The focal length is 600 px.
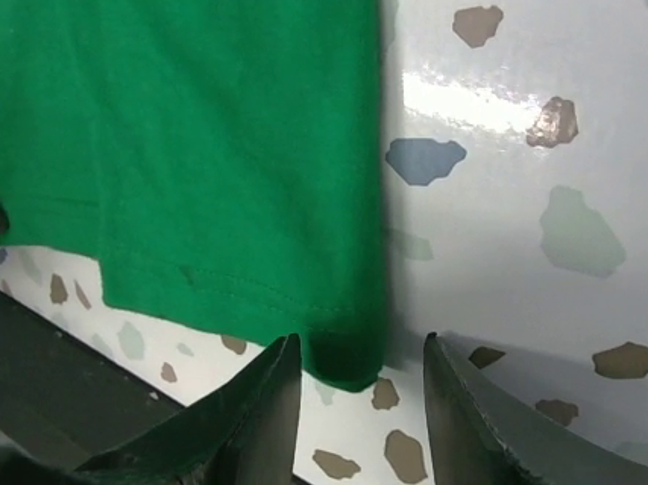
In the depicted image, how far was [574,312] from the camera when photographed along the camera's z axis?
0.122 m

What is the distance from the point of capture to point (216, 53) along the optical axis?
0.151m

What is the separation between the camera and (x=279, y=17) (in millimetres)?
134

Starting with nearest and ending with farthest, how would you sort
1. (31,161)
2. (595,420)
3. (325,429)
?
(595,420)
(325,429)
(31,161)

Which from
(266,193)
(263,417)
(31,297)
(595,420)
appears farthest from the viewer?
(31,297)

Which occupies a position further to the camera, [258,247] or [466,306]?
[258,247]

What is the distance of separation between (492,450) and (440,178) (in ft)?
0.226

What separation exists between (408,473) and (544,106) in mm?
111

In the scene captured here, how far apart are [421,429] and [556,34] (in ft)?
0.346

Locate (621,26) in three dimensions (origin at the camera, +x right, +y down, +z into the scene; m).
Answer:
(0.051, -0.037, 0.100)

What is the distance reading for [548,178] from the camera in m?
0.116

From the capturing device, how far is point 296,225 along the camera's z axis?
15.0 cm

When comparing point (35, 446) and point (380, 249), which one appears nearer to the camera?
point (380, 249)

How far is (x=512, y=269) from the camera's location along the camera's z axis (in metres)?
0.127

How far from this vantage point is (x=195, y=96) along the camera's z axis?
6.24 inches

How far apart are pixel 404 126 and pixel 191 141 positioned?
6.1 cm

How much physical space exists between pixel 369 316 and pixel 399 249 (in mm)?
18

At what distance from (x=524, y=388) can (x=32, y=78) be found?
0.183m

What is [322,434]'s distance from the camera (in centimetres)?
18.8

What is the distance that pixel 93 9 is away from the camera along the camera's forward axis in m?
0.173

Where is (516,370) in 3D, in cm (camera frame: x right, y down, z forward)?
(4.5, 3.0, 13.5)

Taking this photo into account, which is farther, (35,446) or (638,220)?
(35,446)

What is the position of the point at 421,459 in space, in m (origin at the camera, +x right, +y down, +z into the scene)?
(0.028, 0.062, 0.165)
